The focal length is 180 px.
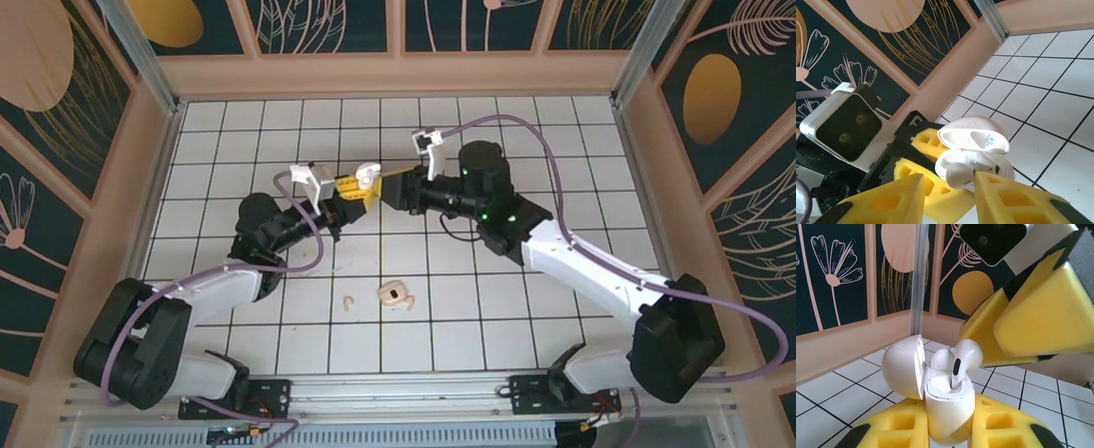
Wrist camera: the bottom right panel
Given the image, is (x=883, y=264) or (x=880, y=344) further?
(x=880, y=344)

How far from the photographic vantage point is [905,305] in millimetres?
821

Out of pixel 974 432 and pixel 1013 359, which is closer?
pixel 974 432

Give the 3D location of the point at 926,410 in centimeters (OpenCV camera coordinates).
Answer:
(-0.8, 3.1, 7.9)

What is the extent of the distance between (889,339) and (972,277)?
430 millimetres

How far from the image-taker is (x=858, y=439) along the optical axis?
61 mm

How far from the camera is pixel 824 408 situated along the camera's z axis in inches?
15.66

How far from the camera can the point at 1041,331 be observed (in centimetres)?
7.2

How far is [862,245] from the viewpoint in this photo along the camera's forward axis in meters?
0.560

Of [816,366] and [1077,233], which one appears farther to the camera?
[816,366]

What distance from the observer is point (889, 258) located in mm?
672

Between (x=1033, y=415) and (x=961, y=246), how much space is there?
635 mm

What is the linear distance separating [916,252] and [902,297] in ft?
0.657

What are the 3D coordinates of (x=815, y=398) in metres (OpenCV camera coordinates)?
(-0.296, 0.142, 0.420)

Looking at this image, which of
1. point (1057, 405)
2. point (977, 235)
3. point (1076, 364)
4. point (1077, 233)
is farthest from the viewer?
point (1076, 364)

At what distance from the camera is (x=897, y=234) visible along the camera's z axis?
67.8cm

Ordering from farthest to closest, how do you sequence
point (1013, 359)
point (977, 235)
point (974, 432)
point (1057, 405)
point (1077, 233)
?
1. point (1057, 405)
2. point (977, 235)
3. point (1013, 359)
4. point (1077, 233)
5. point (974, 432)

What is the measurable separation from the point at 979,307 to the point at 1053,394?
53.5cm

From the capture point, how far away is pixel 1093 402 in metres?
0.521

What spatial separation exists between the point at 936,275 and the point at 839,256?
0.397 metres

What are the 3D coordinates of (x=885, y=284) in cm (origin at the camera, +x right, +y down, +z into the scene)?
(-22.0, -19.4, 68.6)

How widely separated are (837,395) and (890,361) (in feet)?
1.463

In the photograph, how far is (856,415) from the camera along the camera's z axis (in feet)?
1.279
